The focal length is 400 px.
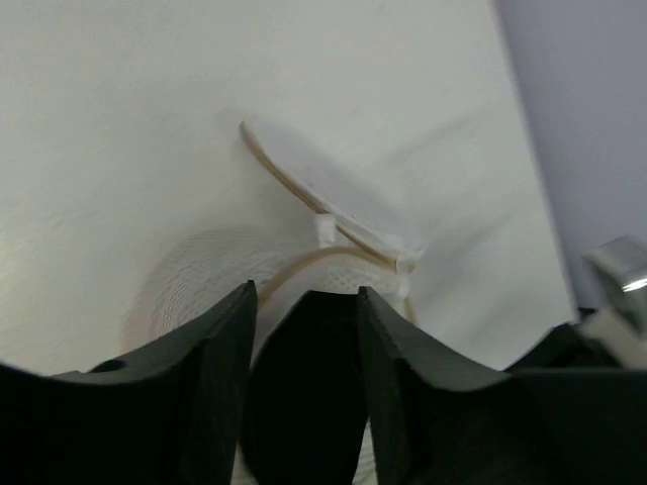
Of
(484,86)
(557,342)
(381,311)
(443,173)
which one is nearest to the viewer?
(381,311)

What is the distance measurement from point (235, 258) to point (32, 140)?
0.158 m

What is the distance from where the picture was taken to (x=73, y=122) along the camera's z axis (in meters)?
0.269

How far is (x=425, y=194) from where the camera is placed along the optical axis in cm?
44.8

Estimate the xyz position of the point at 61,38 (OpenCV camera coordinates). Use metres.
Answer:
(-0.179, -0.141, 0.268)

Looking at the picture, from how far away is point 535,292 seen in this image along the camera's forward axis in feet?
1.827

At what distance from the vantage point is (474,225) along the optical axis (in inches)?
19.38

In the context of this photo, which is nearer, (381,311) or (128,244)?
(381,311)

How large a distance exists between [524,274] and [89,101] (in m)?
0.537

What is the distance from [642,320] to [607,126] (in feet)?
1.418

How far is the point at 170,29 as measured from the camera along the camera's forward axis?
0.308 m

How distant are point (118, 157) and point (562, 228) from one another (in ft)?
2.040

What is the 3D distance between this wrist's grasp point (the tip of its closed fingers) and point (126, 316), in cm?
19.0

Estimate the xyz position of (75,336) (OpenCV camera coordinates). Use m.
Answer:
(-0.166, 0.062, 0.263)

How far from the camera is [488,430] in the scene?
42 mm

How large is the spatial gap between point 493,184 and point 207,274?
1.283 feet

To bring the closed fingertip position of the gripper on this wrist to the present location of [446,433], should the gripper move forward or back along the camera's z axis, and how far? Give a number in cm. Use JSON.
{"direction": "back", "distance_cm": 9.6}

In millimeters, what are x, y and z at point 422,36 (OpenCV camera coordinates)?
(118, -245, 461)

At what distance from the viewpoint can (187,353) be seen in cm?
8.3

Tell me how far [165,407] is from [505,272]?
52.9cm

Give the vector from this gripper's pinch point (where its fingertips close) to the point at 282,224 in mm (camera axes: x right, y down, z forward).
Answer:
(-29, -36, 202)

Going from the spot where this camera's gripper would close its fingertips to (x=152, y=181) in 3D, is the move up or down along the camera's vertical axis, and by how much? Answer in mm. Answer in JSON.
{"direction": "up", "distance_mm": 65}

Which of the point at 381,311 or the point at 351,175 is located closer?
the point at 381,311

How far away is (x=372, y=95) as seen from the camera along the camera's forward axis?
0.415 meters

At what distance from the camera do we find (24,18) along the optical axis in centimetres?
25.8

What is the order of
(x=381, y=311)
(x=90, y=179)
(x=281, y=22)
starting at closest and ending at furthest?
1. (x=381, y=311)
2. (x=90, y=179)
3. (x=281, y=22)

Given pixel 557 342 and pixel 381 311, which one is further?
pixel 557 342
